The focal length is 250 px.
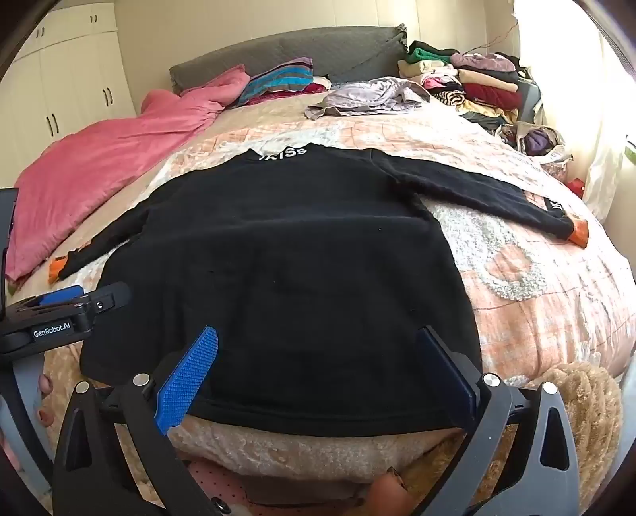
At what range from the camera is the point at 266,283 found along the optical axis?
0.692 ft

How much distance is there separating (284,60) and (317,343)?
7.227 feet

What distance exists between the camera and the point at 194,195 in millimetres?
361

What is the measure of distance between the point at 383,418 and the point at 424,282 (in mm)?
112

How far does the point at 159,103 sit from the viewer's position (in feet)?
3.481

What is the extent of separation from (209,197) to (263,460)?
35.4 cm

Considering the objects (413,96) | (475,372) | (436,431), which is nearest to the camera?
(475,372)

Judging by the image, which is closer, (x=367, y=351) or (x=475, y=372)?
(x=475, y=372)

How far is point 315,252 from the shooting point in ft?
0.732

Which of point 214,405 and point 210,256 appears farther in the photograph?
point 210,256

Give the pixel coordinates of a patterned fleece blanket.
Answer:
[536,286]

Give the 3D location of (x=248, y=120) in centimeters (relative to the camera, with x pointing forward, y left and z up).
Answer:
(92.5, 29.9, 62.1)

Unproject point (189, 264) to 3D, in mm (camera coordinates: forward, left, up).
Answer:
(234, 133, -4)

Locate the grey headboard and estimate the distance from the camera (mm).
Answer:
[318,52], 1458 mm

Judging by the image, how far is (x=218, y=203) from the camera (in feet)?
1.097

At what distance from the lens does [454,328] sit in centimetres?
15.9

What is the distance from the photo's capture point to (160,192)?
39.5cm

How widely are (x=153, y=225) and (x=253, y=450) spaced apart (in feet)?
1.050

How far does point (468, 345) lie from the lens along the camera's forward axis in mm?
147
